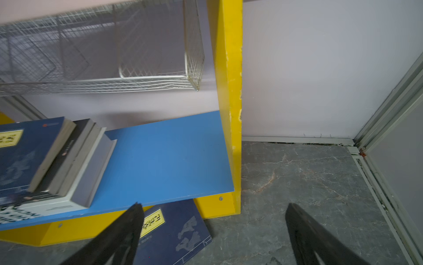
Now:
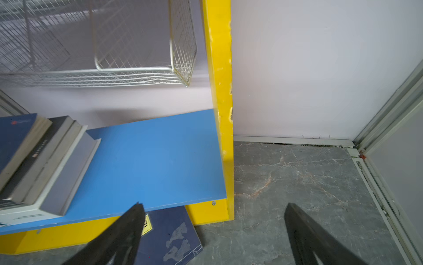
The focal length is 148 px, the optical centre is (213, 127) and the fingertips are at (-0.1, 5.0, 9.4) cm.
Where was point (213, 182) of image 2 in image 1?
[220, 177]
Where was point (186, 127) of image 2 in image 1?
[195, 127]
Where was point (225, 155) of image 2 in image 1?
[234, 150]
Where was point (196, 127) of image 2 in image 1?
[205, 128]
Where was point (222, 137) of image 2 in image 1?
[232, 134]
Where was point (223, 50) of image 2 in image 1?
[236, 66]
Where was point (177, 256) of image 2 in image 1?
[188, 246]
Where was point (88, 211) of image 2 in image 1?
[110, 203]
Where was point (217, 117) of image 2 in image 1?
[229, 118]
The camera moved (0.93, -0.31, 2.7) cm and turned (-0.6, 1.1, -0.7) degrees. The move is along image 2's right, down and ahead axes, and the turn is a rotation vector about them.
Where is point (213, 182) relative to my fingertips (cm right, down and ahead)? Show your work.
Match in image 1: (220, 177)
Lens distortion: small
Without the rotation = (220, 177) rotated by (0.6, -1.1, 0.7) degrees = (217, 175)
Parallax in y = 175 - 182 = -7 px, too small to triangulate
Depth ~ 24.8 cm
Right of the camera ~ 0.0 cm
Down from the camera ~ 8.5 cm
Offset = (right, down, depth) - fingertips = (0.0, 8.5, 24.8) - (-0.1, 5.0, 9.4) = (0.1, 3.5, 15.4) cm
Between the fingers? no
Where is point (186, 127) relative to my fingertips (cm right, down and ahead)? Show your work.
Match in image 1: (195, 127)
Lens distortion: small
Without the rotation = (195, 127) rotated by (0.6, -1.1, 0.7) degrees = (192, 125)
Parallax in x = 192 - 186 = 6 px, too small to triangulate
Depth ~ 34.0 cm
Right of the camera ~ -6.3 cm
Down from the camera ~ -0.2 cm
Offset = (right, down, depth) - fingertips = (-6.3, -0.2, 34.0) - (-0.1, 5.0, 9.4) = (-6.2, -5.2, 24.6) cm
Between the fingers? no
